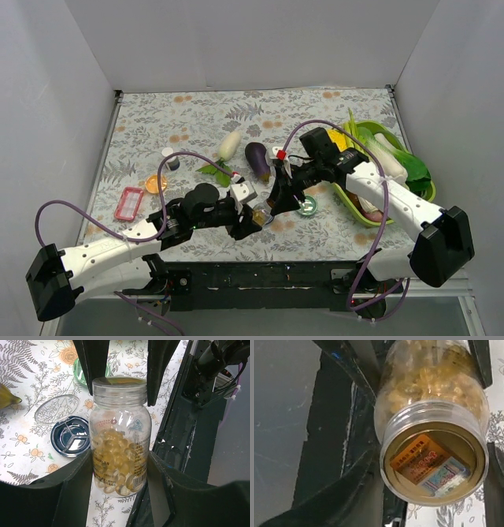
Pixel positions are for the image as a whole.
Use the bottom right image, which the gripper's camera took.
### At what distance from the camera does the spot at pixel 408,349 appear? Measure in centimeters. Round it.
17

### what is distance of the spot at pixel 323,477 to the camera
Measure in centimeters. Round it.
40

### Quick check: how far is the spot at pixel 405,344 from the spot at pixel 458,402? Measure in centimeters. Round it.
5

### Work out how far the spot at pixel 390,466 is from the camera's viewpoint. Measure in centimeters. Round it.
13

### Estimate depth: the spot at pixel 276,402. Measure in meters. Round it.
0.45

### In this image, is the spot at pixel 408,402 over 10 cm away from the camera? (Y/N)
Y.

